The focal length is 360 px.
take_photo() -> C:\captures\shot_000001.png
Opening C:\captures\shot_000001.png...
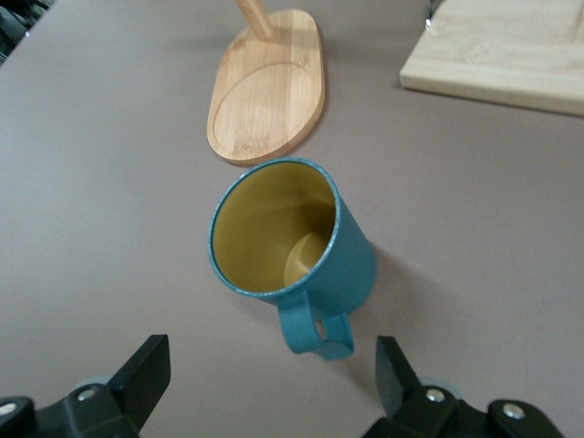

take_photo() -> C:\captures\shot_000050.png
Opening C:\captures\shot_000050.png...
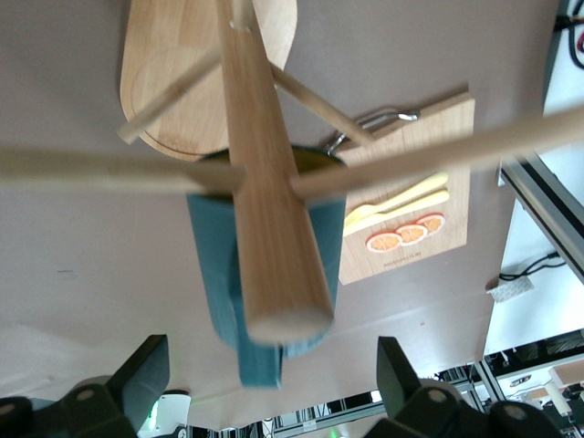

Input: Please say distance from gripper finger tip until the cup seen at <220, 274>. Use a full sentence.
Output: From the end effector fingertips to the cup seen at <220, 274> it is 4.8 cm.
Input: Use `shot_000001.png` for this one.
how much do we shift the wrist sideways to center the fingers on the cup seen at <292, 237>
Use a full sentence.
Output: The TCP must translate sideways to align with the cup seen at <292, 237>, by 0.8 cm to the right.
